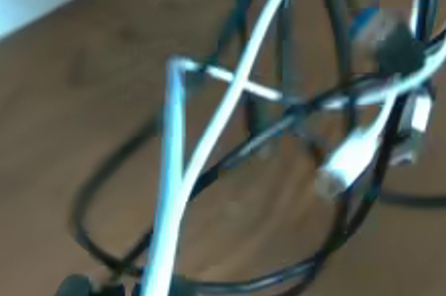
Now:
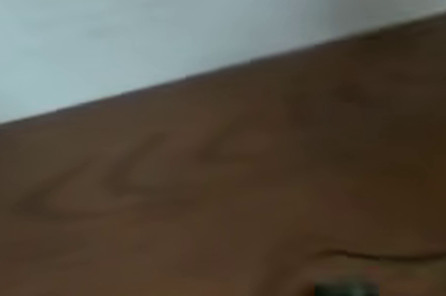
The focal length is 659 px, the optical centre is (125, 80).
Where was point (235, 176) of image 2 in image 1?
[14, 167]
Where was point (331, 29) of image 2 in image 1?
out of view
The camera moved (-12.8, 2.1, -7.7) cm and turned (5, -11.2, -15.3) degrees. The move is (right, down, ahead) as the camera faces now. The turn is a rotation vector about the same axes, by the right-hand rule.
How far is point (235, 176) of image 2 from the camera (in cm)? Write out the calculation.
Match in image 1: (14, 167)
Lens distortion: small
Without the rotation = (14, 167) rotated by (-5, 11.2, 15.3) degrees = (115, 208)
Disparity in x = 115 − 235 = -120 px
Pixels from centre = 115 − 125 = -10 px
Depth = (focal length × move right − pixels from centre × move ahead) ÷ disparity = (659 × (-12.8) − (-10) × (-7.7)) ÷ (-120) = (-8435.2 − 77) ÷ (-120) = -8512.2 ÷ (-120) = 70.9 cm
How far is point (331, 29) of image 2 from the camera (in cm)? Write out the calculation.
Match in image 1: out of view, so can't triangulate
Depth ≈ 85.1 cm
